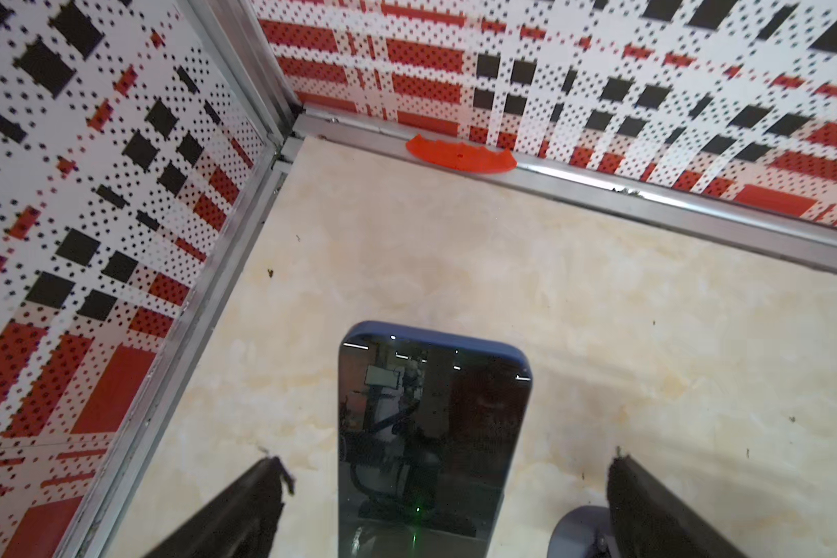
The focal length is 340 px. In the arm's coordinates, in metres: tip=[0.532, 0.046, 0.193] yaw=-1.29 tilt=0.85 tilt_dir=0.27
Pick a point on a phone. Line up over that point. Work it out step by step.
Phone: pixel (435, 391)
Going straight down, the gripper lands at: (440, 466)
Gap right in the image ≈ -0.002 m
Gap up in the image ≈ 0.026 m
Image right, in the arm's axes = (cos(yaw), sin(yaw)) = (cos(-1.29), sin(-1.29)) = (0.277, -0.961)
Image up, in the arm's axes = (-sin(yaw), cos(yaw)) = (0.961, 0.277)
Move = gap right × image right + gap up × image up = -0.002 × (0.277, -0.961) + 0.026 × (0.961, 0.277) = (0.024, 0.009) m
Goal = tip + move = (0.532, 0.046) + (0.024, 0.009) = (0.556, 0.055) m
Length of the move = √(0.024² + 0.009²) = 0.026 m
Lined up already (within 0.02 m)? 0.026 ≥ 0.02, so no
